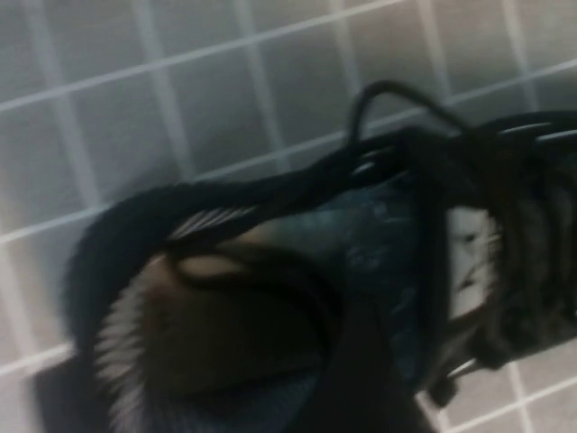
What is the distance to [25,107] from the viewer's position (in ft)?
0.698

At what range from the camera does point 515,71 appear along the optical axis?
0.820ft

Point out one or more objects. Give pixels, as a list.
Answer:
- shoe [397, 226]

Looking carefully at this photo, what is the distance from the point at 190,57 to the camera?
0.734 feet

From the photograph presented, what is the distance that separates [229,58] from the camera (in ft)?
0.743

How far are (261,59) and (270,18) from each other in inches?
0.68

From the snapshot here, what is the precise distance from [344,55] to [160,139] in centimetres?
8.7

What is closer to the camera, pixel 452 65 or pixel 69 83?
pixel 69 83

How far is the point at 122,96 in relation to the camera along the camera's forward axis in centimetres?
21.9

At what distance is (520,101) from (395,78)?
0.201 ft

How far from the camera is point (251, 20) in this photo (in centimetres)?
22.7

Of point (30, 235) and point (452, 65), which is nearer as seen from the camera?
point (30, 235)

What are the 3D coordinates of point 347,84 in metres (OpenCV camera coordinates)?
(0.029, -0.060, 0.236)

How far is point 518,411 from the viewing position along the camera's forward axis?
0.844ft

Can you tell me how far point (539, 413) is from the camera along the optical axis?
26.0cm

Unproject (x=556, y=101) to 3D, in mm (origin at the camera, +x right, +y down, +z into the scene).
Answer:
(128, -56, 255)

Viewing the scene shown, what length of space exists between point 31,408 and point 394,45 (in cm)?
21.3
